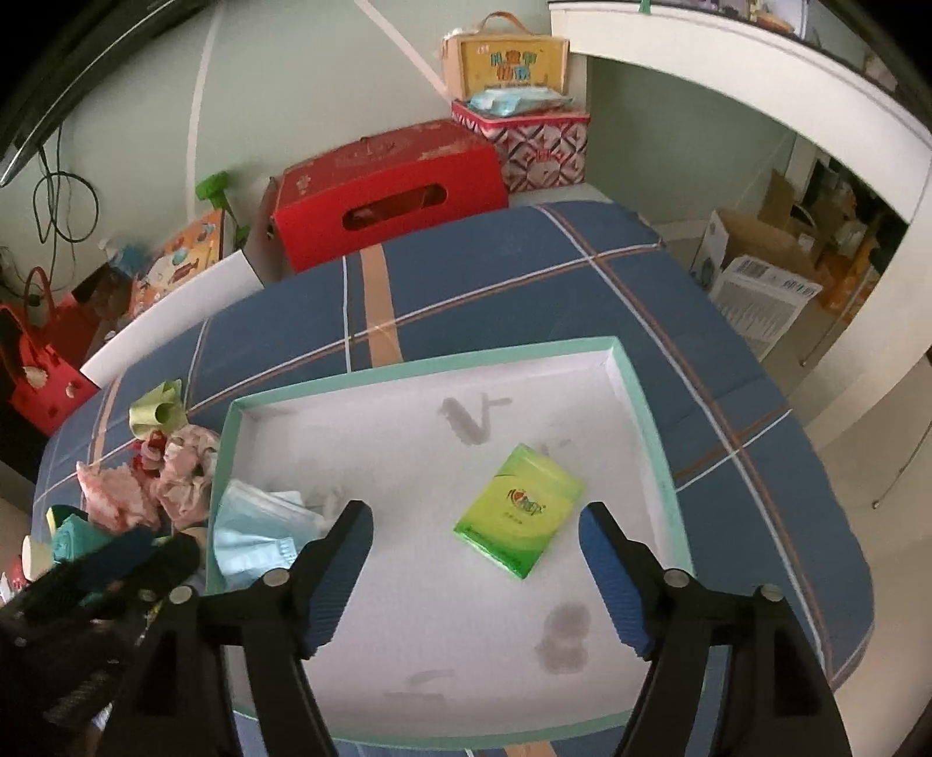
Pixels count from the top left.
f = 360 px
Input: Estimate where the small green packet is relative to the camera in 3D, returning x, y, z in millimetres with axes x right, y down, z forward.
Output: (21, 58, 180)
